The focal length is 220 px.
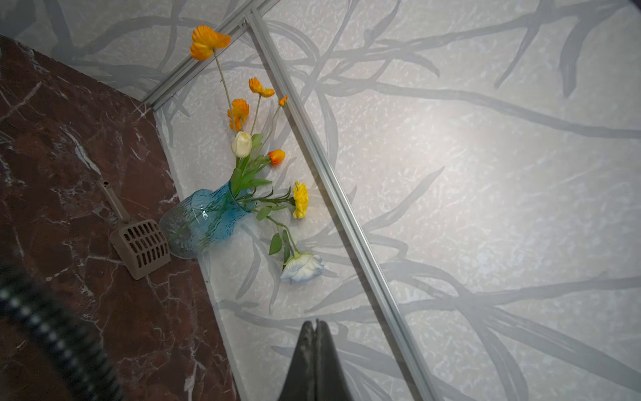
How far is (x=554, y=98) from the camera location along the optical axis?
390mm

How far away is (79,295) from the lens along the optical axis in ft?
1.128

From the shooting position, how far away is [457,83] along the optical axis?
1.453ft

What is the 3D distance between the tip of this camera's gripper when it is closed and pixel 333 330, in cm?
45.1

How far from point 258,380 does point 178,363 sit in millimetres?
200

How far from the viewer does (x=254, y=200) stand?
1.682ft

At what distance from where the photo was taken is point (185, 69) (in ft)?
2.072

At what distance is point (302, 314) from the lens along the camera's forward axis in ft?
1.691

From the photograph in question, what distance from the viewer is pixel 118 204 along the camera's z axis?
0.448m

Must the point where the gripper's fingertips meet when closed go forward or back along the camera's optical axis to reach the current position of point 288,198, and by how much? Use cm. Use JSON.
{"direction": "forward", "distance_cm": 40.4}

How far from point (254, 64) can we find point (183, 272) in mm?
515

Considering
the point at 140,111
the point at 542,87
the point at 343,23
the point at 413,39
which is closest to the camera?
the point at 542,87

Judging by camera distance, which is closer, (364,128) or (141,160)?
(364,128)

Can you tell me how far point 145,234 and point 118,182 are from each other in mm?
126

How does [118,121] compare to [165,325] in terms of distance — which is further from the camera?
[118,121]

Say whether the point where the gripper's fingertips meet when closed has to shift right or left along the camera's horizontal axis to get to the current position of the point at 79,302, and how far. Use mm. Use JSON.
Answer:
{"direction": "left", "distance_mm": 355}

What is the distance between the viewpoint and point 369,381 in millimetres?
460

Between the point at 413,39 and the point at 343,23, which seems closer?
the point at 413,39

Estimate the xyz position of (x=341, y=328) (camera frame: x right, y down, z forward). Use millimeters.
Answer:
(61, 254, 486)

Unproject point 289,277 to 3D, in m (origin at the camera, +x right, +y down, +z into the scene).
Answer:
(-0.046, 0.137, 0.437)

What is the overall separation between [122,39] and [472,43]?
77.4cm

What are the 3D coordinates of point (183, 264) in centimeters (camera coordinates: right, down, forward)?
(-30.3, 13.5, 52.4)

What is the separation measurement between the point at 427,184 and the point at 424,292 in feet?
0.648

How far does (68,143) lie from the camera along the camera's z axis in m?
0.425

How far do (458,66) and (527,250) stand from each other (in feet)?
1.126

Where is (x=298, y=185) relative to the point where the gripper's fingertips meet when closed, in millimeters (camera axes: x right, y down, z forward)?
(-32, -84, 384)

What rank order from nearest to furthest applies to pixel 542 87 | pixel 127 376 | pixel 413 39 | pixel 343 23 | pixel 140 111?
pixel 127 376, pixel 542 87, pixel 413 39, pixel 343 23, pixel 140 111
